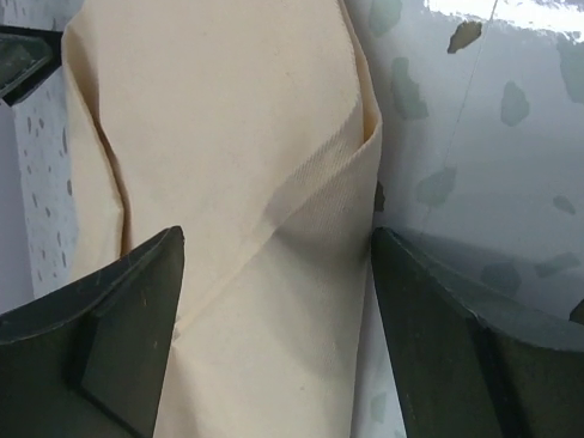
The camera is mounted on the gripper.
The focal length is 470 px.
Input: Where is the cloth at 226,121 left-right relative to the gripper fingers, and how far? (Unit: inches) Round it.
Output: It comes to 1 in left.
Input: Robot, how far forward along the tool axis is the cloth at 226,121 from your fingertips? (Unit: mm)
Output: 69 mm forward.
